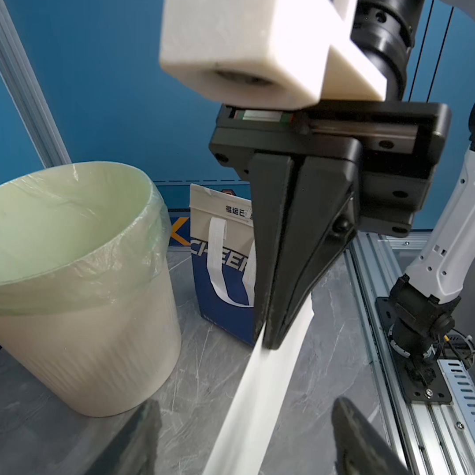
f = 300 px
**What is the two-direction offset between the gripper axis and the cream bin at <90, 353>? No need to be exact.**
Left: 20 cm, down: 19 cm.

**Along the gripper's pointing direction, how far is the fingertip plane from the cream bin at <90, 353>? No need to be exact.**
About 21 cm.

